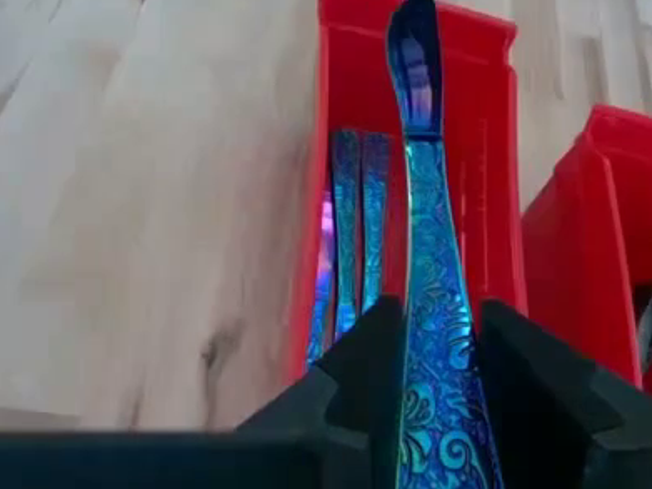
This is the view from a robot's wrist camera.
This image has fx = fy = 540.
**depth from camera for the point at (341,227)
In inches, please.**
12.3 inches.

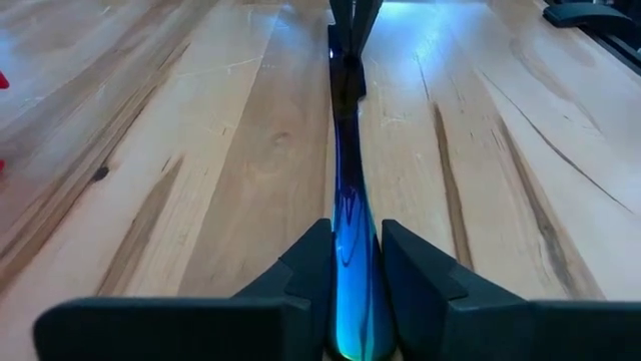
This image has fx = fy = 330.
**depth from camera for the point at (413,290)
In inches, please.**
2.9 inches.

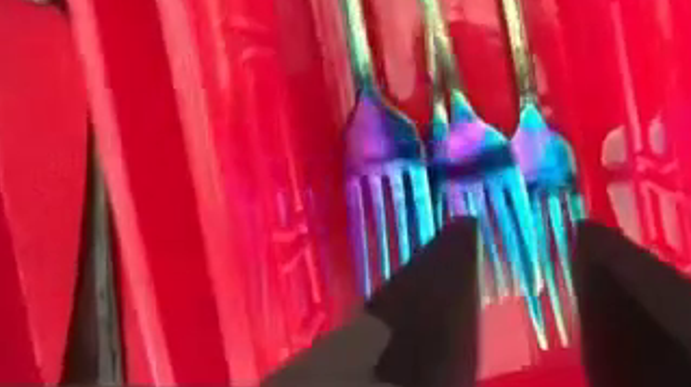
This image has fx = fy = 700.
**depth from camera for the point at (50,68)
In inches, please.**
9.4 inches.

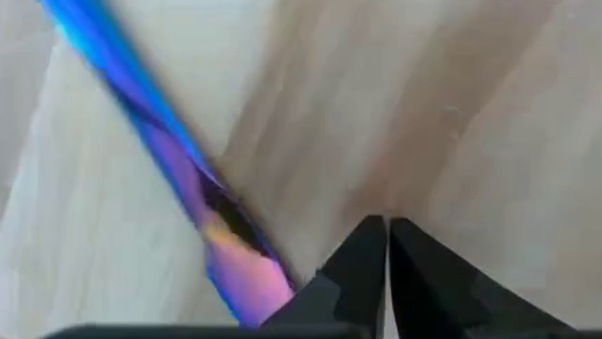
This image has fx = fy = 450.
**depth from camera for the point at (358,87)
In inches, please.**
4.2 inches.

